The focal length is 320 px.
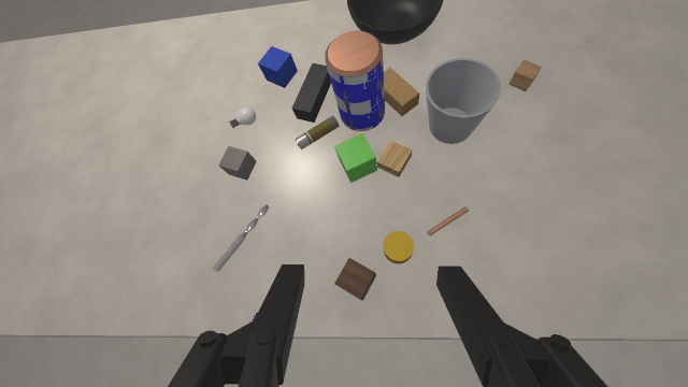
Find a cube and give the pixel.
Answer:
(356,157)

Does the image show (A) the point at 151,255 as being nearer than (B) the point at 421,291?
No

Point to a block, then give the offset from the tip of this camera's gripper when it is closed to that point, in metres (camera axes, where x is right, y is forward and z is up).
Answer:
(393, 158), offset (0.055, 0.293, 0.079)

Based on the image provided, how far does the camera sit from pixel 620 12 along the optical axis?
1.543 ft

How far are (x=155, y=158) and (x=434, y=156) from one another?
1.386 ft

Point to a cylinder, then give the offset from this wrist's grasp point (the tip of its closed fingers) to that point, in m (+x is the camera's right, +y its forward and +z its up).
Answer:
(398, 247), offset (0.053, 0.247, -0.031)

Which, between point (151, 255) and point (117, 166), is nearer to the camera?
point (151, 255)

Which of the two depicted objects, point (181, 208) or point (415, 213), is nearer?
point (415, 213)

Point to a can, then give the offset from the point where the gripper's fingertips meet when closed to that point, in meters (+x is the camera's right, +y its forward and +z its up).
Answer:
(357, 79), offset (0.004, 0.228, 0.160)

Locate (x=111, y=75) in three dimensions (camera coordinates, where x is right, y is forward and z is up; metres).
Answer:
(-0.421, 0.578, 0.213)

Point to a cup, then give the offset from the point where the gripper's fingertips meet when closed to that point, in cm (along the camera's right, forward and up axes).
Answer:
(459, 97), offset (14.5, 30.3, 16.3)

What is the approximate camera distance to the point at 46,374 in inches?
48.95

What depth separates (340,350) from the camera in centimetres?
112.4

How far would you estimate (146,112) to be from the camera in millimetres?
535

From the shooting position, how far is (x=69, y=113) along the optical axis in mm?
560

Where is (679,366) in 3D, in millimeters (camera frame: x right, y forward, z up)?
(1024, 974, -526)

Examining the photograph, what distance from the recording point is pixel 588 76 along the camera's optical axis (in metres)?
0.441

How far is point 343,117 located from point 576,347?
1124 millimetres

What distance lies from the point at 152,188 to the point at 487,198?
0.475 m

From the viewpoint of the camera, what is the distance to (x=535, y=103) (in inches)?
17.26

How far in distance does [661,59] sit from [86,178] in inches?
33.68

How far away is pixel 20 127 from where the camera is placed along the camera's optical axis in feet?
1.853
